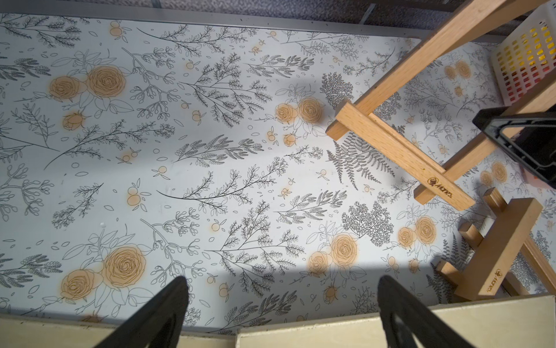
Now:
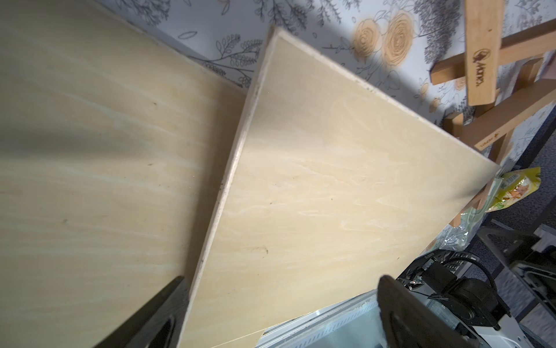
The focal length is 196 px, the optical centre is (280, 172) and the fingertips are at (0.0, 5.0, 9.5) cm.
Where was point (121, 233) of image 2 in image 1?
out of view
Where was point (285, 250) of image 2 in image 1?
out of view
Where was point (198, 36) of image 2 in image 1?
[215, 319]
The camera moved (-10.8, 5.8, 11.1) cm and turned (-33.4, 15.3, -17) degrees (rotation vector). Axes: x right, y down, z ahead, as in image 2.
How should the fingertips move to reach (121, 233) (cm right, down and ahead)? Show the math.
In image 1: out of view, so can't triangulate
Depth ≈ 13.9 cm
Right of the camera ≈ -11.4 cm
Down from the camera ≈ 4.1 cm
From the fingertips = (right, down, depth) - fingertips = (-11.4, 4.1, 13.9) - (0.0, 5.0, 9.5) = (-11.4, -0.9, 4.4) cm
Between the fingers? no
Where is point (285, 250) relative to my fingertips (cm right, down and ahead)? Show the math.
In image 1: out of view, so can't triangulate
Depth ≈ 18.1 cm
Right of the camera ≈ 0.4 cm
Down from the camera ≈ 6.7 cm
From the fingertips = (right, down, depth) - fingertips = (0.4, 6.7, 18.1) - (0.0, 5.0, 9.5) = (0.4, 1.7, 8.6) cm
Between the fingers? no
